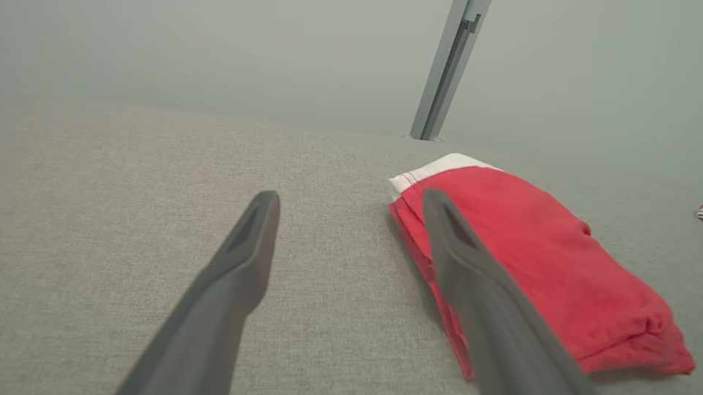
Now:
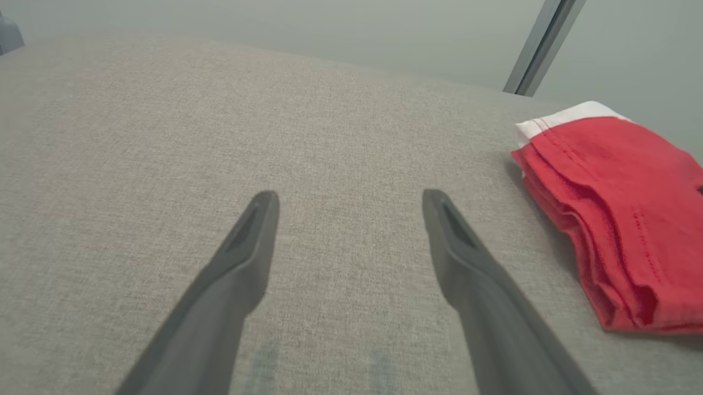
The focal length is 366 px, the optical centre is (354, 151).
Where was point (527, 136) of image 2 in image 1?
[399, 190]
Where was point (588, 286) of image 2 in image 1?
[453, 336]
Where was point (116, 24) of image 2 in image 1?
[0, 85]
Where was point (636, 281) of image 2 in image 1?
hidden
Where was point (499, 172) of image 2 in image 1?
[379, 225]
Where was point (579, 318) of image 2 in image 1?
[443, 371]
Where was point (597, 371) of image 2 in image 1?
out of view
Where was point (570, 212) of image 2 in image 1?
[431, 265]
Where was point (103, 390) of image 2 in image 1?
out of view
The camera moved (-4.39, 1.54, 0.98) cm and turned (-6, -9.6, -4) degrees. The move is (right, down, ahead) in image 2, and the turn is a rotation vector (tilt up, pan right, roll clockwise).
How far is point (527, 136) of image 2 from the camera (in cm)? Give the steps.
Match in image 1: (399, 190)
Lens distortion: small
Corrected for the turn = (399, 190) rotated by (6, 9.6, 4) degrees = (461, 157)
Shift in x = 461 - 527 = -66 px
Pixels from centre = 461 - 354 = 107 px
Depth = (focal length · move right - pixels from centre · move ahead) / shift = (366 · (-4.39) - 107 · 0.98) / (-66) = (-1606.74 - 104.86) / (-66) = -1711.6 / (-66) = 25.9 cm
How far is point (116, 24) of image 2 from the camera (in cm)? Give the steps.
Match in image 1: (0, 85)
Lens distortion: too large to triangulate
Depth by eye ≈ 64.1 cm
